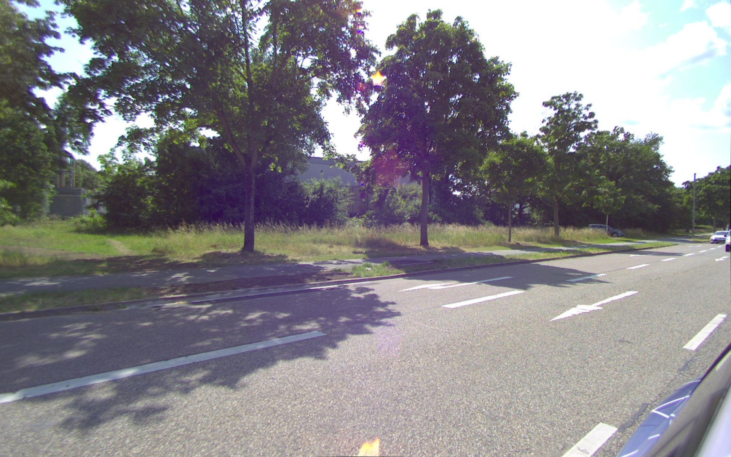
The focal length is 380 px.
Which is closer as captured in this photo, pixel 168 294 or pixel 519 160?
pixel 168 294

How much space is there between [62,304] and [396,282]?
708cm

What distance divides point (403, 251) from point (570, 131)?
22.9 metres

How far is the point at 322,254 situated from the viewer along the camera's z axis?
1580 cm

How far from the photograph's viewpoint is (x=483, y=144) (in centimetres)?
1881

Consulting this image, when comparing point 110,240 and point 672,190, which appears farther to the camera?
point 672,190

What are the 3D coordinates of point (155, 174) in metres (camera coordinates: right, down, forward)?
(-15.09, -3.47, 27.79)

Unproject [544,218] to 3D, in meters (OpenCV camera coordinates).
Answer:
(28.59, -0.93, 58.89)

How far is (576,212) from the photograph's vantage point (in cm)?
5469

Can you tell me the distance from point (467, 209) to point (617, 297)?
1353 inches

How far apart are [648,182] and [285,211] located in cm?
5147

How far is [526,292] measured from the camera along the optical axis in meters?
8.87

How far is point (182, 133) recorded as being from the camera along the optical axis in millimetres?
17385

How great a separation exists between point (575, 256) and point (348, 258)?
1291cm

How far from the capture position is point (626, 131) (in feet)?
186

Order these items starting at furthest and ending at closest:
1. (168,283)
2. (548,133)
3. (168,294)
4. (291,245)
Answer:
(548,133) → (291,245) → (168,283) → (168,294)

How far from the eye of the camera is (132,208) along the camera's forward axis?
91.9 feet

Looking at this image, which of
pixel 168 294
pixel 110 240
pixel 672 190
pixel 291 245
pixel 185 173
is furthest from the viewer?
pixel 672 190

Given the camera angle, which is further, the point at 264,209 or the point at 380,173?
the point at 264,209

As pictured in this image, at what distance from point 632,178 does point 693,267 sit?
44.1 meters

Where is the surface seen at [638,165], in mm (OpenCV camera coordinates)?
(40285, -8151, 54753)

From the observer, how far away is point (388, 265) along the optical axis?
12.8m

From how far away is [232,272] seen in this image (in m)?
10.3
